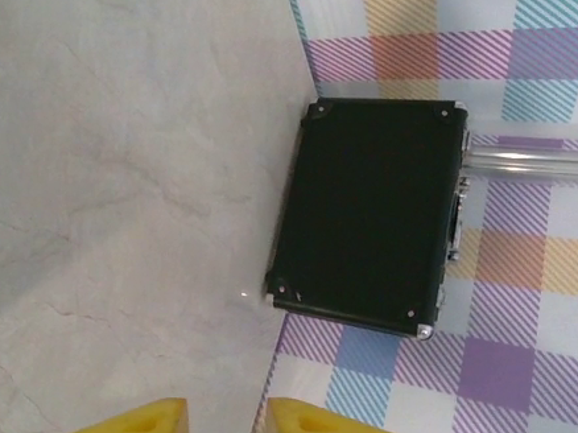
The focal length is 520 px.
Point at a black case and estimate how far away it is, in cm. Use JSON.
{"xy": [376, 189], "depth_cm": 65.5}
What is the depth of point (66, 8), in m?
0.33
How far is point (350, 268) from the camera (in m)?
0.64
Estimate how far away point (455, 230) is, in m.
0.64
